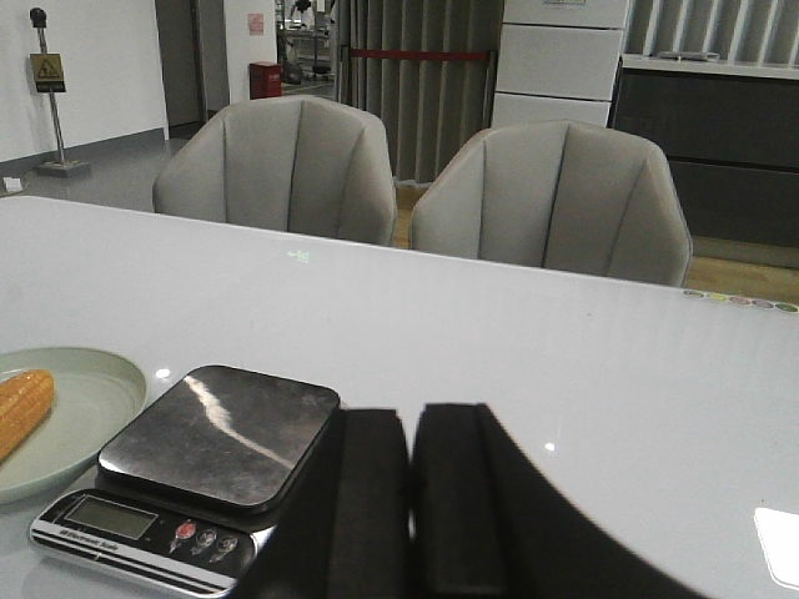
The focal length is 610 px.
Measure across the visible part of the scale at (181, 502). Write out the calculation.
True size ≈ 19.4 cm
Edge pixels: (114, 575), (297, 382)
Size in the image = √((297 - 114)² + (575 - 382)²) = 266 px
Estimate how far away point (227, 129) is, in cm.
124.8
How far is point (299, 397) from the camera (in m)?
0.50
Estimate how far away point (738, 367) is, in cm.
65.2
